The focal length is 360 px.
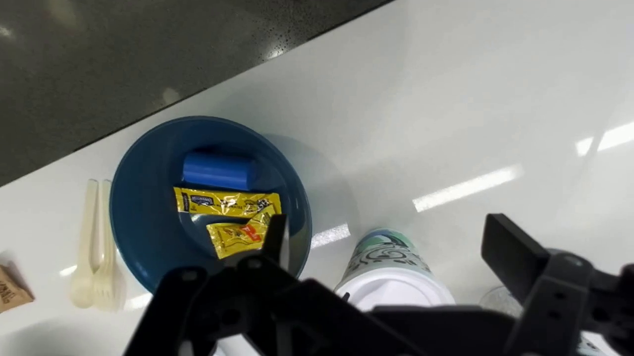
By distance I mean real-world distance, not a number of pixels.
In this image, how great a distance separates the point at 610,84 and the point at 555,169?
0.079 metres

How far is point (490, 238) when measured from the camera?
0.504 ft

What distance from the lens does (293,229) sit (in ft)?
1.148

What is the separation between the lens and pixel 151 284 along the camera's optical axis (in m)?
0.328

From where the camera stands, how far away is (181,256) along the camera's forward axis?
0.360 metres

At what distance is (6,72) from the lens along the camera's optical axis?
135.1 cm

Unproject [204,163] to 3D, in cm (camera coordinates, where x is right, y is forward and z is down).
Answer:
(-10.5, 33.4, -1.5)

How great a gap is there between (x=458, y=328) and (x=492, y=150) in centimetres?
26.9

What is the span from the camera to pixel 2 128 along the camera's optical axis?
54.98 inches

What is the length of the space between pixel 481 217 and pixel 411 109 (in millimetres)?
120

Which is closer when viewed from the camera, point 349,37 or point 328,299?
point 328,299

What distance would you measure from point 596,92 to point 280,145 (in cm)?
27.3

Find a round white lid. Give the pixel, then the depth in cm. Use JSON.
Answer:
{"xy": [396, 287], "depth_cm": 24.3}

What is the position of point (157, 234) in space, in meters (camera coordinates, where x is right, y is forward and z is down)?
(-0.156, 0.351, 0.052)

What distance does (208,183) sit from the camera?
342 millimetres

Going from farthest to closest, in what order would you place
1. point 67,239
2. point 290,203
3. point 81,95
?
point 81,95 > point 67,239 > point 290,203

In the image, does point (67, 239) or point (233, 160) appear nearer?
point (233, 160)

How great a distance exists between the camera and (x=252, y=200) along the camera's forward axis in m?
0.344
